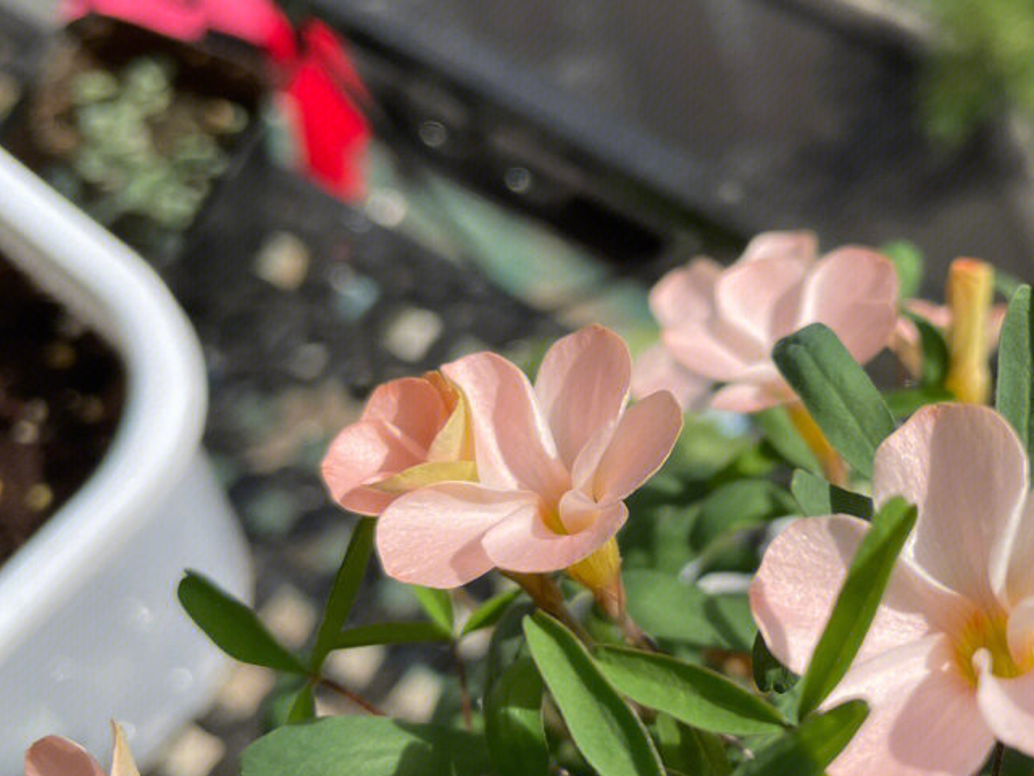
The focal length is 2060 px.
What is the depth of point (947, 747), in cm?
16.1
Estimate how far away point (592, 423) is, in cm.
18.3
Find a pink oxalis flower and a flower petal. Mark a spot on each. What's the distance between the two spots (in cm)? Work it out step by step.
Pink oxalis flower: at (976, 605), depth ≈ 17.2 cm
Flower petal: at (818, 588), depth ≈ 16.8 cm
Offset in the image plane ≈ 1.3 cm
Depth offset = 17.2 − 16.8 = 0.4 cm
Straight-line distance = √(offset in the image plane² + depth offset²) = √(1.3² + 0.4²) = 1.4 cm
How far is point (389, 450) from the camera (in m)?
0.19
